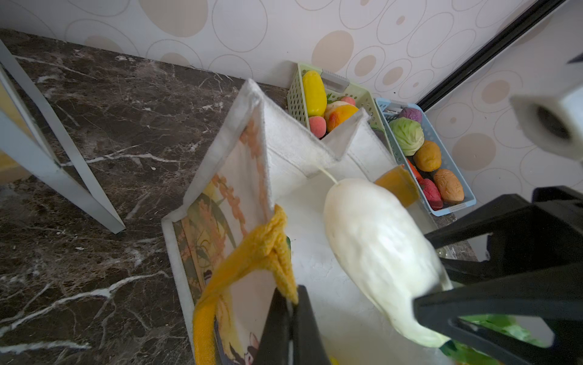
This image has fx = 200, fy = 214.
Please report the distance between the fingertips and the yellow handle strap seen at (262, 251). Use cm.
3.4
